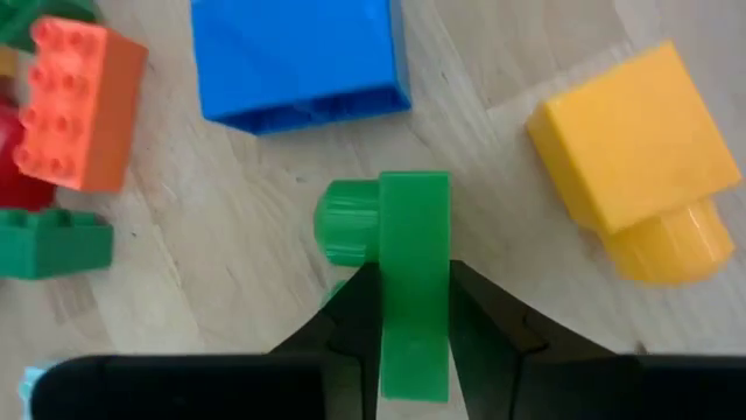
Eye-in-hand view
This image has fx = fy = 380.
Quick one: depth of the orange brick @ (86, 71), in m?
0.143
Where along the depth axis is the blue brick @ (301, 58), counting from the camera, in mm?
108
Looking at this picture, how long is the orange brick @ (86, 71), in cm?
6.3
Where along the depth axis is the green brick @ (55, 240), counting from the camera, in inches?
5.7
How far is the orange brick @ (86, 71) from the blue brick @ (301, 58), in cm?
9.7
